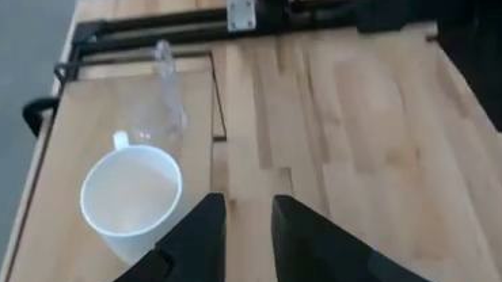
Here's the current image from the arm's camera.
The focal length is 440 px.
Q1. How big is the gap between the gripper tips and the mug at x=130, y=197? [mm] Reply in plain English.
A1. It's 324 mm.

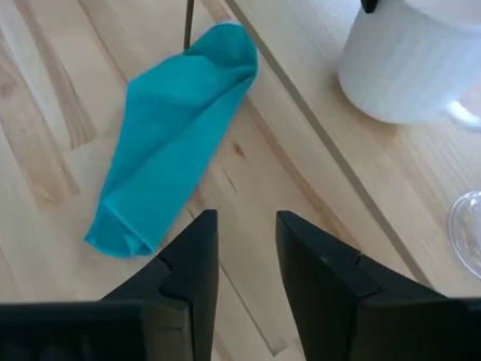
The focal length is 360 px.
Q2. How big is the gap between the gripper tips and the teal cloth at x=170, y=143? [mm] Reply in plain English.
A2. It's 280 mm.

